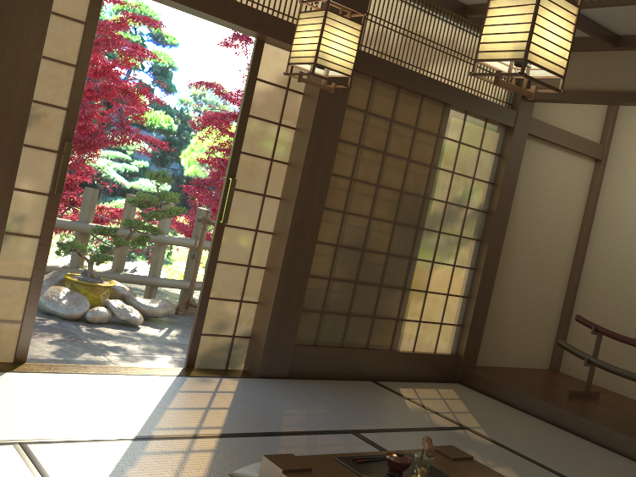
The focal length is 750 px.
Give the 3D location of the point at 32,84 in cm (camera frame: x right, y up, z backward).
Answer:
(-150, 82, -400)

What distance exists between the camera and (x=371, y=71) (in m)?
5.30

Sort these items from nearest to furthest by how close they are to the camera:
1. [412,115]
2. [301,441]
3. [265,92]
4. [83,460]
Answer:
[83,460] < [301,441] < [265,92] < [412,115]

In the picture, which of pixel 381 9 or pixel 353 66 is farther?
pixel 381 9

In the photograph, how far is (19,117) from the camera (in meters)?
4.00

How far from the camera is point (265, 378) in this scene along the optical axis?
5.18m

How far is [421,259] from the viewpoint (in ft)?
19.8

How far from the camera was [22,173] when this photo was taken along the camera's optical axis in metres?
4.25

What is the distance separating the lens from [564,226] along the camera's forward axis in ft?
23.1

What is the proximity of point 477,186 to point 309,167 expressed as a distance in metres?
1.81

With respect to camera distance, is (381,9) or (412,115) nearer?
(381,9)

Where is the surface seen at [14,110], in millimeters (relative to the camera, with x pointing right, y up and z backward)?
(-1584, 671, -3976)

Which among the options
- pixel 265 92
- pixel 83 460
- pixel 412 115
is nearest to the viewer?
pixel 83 460

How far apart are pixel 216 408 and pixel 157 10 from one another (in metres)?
7.96

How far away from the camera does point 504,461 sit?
4.43 metres

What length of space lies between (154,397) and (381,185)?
2345mm

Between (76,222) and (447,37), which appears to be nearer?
(447,37)

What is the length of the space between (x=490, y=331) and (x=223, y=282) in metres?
2.71

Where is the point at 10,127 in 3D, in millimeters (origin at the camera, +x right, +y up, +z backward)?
(-1605, 583, -3977)

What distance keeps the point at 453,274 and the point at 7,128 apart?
371 cm

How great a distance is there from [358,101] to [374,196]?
73 centimetres

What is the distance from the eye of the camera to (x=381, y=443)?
428 cm

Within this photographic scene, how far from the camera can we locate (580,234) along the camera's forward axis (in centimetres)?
718
